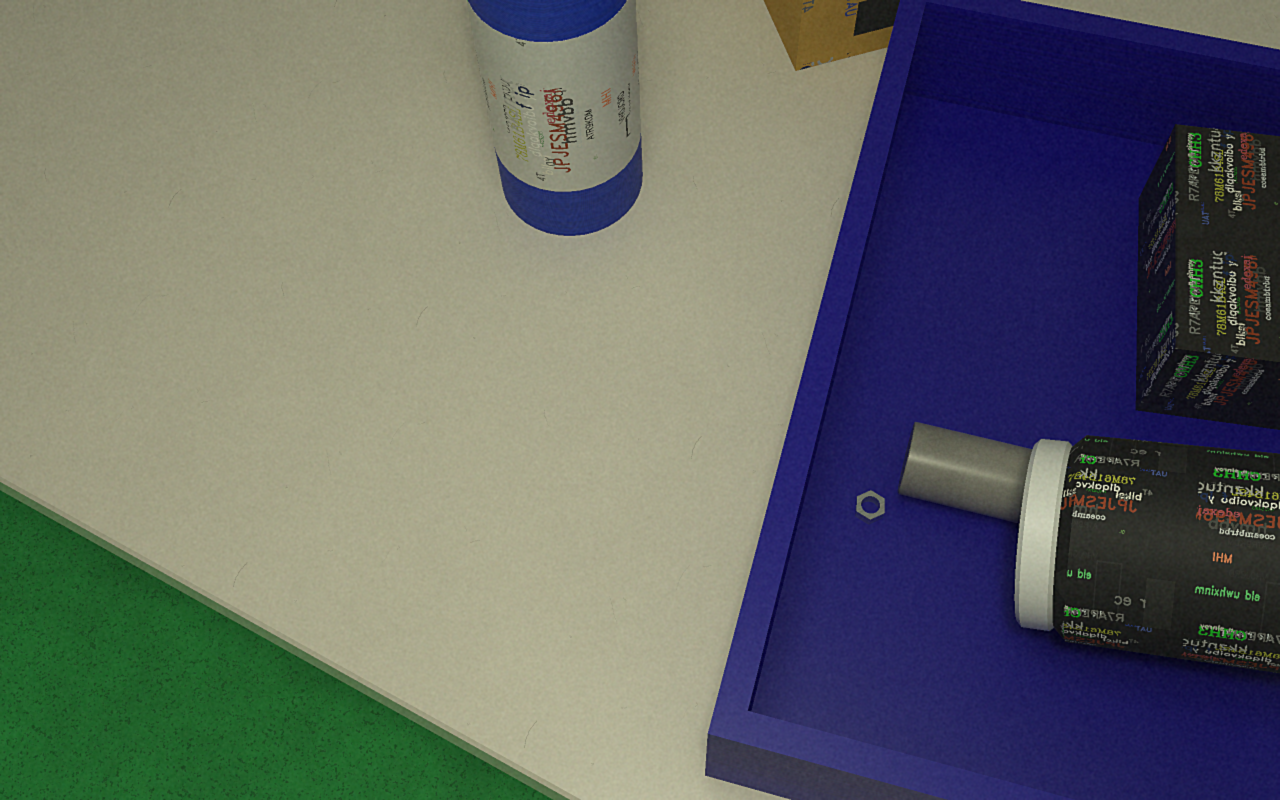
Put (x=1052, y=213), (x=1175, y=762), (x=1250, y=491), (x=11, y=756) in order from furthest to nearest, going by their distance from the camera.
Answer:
(x=11, y=756) > (x=1052, y=213) > (x=1175, y=762) > (x=1250, y=491)

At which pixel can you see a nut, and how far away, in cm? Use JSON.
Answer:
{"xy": [873, 499], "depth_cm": 66.2}

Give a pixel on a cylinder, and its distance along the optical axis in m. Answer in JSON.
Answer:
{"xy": [965, 472], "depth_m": 0.636}

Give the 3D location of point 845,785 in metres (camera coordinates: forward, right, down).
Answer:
(0.557, 0.081, 0.152)

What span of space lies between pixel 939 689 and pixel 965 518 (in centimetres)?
8.4

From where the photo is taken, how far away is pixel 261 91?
2.597 feet

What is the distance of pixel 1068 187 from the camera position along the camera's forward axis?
744 millimetres

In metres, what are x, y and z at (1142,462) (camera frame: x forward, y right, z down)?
(0.557, 0.198, 0.025)

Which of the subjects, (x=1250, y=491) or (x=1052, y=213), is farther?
(x=1052, y=213)

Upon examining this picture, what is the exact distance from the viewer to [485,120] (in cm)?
77.8

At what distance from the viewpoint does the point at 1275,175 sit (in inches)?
26.29

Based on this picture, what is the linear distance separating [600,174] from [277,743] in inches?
34.62

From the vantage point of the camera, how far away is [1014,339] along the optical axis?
70.3cm

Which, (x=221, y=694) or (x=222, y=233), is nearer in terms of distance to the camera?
(x=222, y=233)

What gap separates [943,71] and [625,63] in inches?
7.80

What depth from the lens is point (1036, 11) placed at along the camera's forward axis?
706 mm

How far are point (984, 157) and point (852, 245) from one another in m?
0.151

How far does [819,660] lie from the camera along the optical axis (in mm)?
632

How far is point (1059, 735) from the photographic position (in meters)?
0.614
